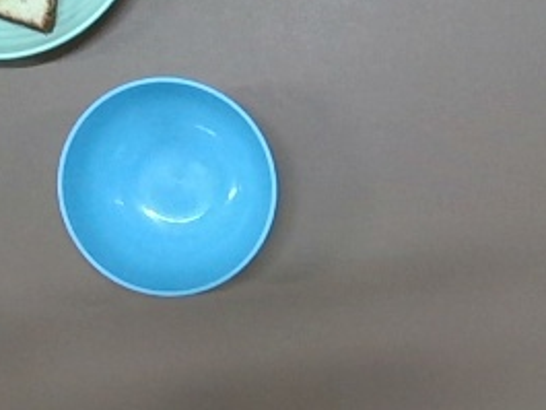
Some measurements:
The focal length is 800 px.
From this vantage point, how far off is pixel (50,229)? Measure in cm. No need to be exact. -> 55
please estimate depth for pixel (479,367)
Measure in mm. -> 552
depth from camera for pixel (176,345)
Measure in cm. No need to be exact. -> 56
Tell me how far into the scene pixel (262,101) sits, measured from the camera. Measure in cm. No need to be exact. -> 54
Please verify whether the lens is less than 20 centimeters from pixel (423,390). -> nope
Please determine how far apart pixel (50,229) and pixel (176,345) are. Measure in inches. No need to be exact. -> 5
